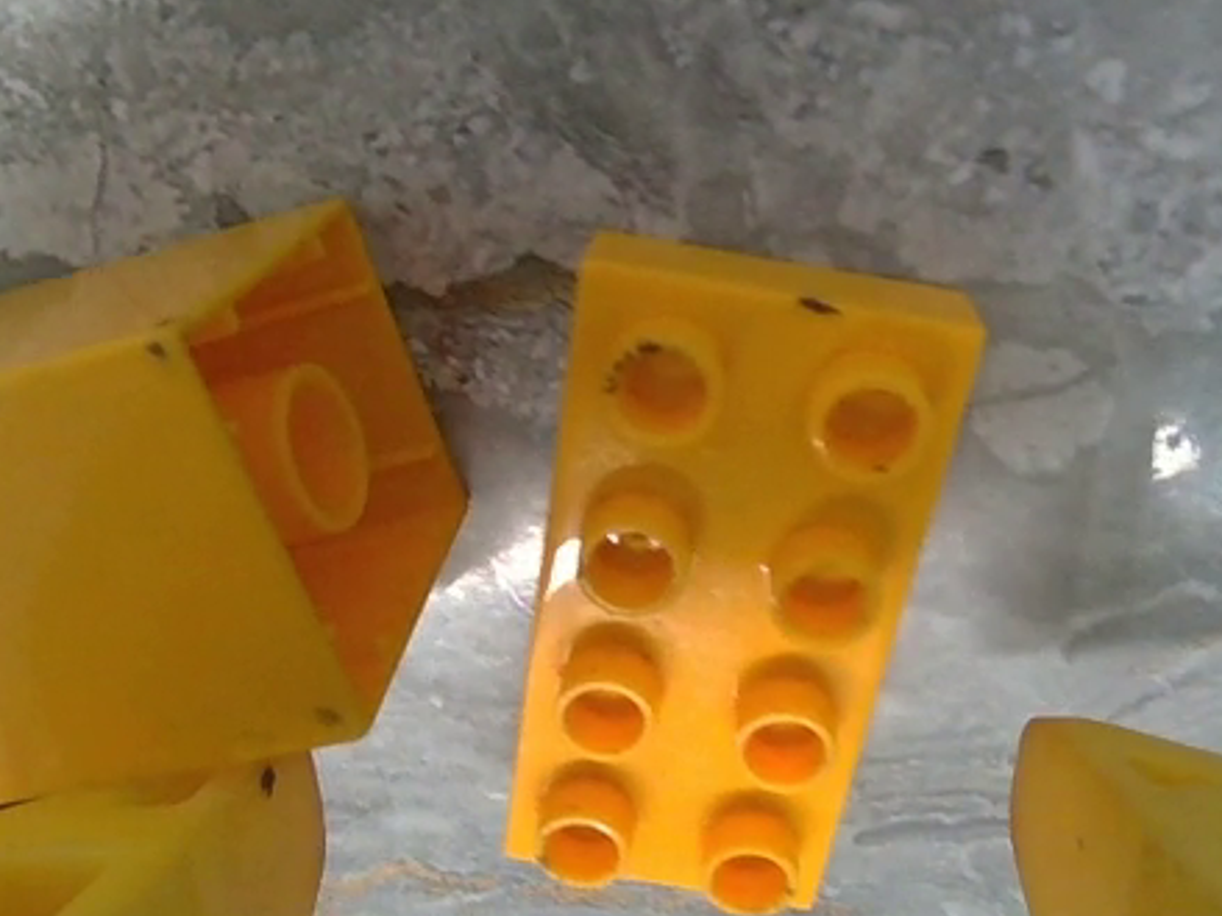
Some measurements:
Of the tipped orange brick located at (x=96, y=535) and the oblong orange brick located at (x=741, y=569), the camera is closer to the tipped orange brick.
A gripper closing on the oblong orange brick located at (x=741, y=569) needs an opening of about 3.1 cm.
